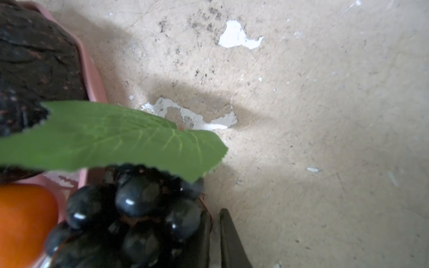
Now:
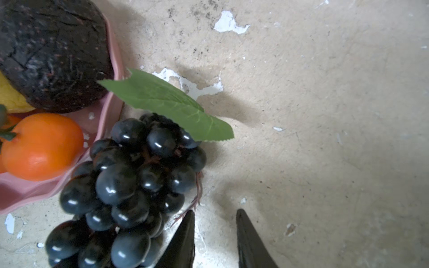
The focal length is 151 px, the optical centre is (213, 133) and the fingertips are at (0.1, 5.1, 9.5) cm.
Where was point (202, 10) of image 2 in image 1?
[201, 21]
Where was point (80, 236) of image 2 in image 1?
out of view
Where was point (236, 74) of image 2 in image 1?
[253, 100]
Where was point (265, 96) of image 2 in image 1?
[292, 127]
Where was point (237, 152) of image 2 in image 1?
[263, 202]
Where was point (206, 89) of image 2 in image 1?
[216, 122]
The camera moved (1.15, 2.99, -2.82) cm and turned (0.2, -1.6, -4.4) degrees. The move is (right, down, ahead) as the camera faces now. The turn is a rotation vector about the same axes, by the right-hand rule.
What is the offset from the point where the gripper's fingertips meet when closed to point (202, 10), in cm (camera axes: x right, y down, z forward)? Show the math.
Match in image 1: (201, 21)
Lens distortion: small
With the camera's turn undone = (201, 21) rotated by (-0.2, 1.6, 4.4) degrees = (214, 22)
Parallax in x = 214 - 202 = 12 px
Pixels from centre = 214 - 213 = 1 px
Depth = (focal length * move right - pixels from centre * move ahead) / parallax = (151 * 1.15 - 1 * (-2.82)) / 12 = (173.65 - (-2.82)) / 12 = 176.47 / 12 = 14.7 cm
Right of the camera: about -1.1 cm
Down from the camera: about -11.2 cm
Offset = (right, down, depth) - fingertips = (-1.1, -11.2, 14.7) - (0.1, 5.1, 9.5) = (-1.2, -16.3, 5.2) cm
Between the fingers? no
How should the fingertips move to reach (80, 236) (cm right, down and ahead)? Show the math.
Match in image 1: out of view, so can't triangulate
Depth: about 8.5 cm
Right of the camera: about -7.5 cm
Down from the camera: about 5.4 cm
Offset = (right, down, depth) - fingertips = (-7.5, 5.4, 8.5) - (0.1, 5.1, 9.5) = (-7.6, 0.3, -1.0) cm
Between the fingers? no
